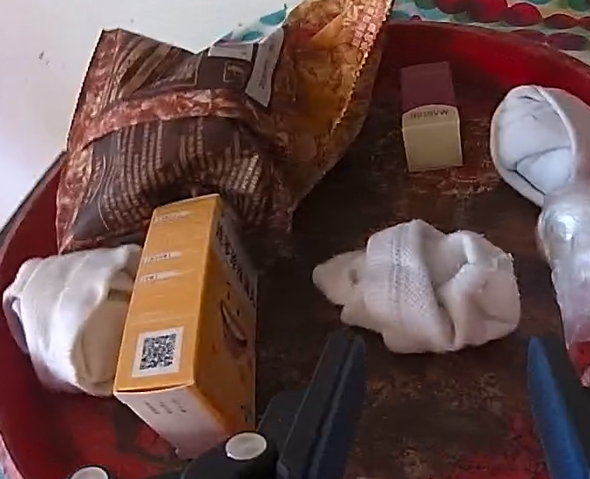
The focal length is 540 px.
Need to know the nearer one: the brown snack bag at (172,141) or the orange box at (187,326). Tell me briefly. The orange box is nearer the lens.
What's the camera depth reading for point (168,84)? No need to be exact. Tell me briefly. Roughly 21 cm from the viewpoint.
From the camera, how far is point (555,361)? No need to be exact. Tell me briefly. Its depth is about 10 cm.
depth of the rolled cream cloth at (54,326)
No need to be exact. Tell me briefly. It's 20 cm away.
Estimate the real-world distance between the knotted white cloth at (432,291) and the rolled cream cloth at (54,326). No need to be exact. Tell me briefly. approx 15 cm
